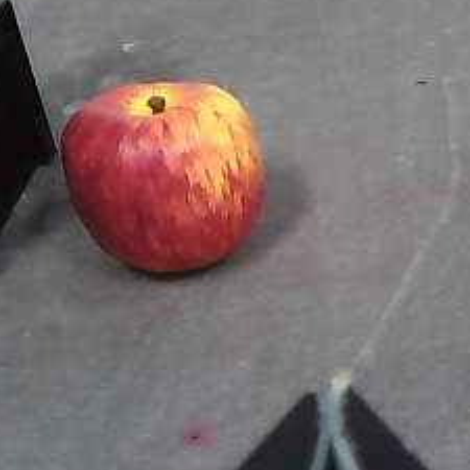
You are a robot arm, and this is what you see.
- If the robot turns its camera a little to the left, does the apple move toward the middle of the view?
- yes
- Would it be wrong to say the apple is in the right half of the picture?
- yes
